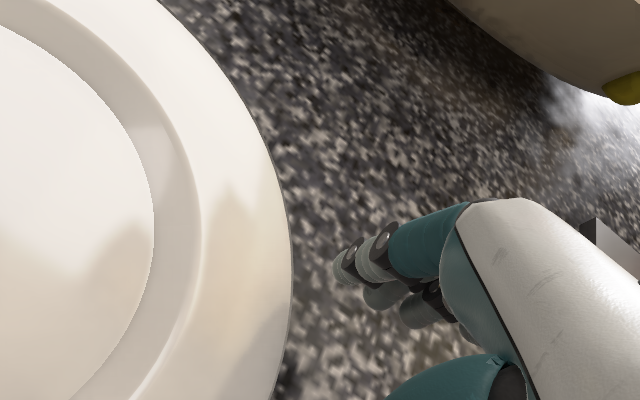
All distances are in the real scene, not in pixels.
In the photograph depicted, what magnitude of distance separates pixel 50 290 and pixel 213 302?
0.194 ft

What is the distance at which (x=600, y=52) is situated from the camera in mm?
375

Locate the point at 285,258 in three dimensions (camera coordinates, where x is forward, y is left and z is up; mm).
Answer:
(250, 15, -26)

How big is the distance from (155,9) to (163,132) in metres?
0.069

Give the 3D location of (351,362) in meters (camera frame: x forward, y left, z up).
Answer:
(0.265, -0.015, -0.076)

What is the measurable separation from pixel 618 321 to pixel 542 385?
0.62 inches

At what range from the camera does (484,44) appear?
50.1 centimetres

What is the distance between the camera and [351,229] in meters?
0.305

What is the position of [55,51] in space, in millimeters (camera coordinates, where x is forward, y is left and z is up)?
(247, 116, 65)

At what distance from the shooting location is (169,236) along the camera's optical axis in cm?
23.4

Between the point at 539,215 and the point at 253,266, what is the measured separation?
141 mm

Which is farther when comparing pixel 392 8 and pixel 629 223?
pixel 629 223

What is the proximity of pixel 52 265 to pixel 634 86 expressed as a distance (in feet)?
1.247

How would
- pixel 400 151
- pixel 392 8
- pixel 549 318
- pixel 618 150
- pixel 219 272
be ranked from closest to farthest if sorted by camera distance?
pixel 549 318
pixel 219 272
pixel 400 151
pixel 392 8
pixel 618 150

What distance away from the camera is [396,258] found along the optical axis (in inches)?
6.76

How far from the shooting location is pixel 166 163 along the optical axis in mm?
247

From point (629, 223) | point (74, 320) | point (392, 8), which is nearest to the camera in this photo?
point (74, 320)

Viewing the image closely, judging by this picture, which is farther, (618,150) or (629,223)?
(618,150)

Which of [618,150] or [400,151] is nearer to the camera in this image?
[400,151]

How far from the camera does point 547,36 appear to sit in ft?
1.240

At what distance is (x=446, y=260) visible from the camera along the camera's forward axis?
0.130m

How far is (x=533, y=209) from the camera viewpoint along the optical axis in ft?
0.421

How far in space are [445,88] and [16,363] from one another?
34.1cm
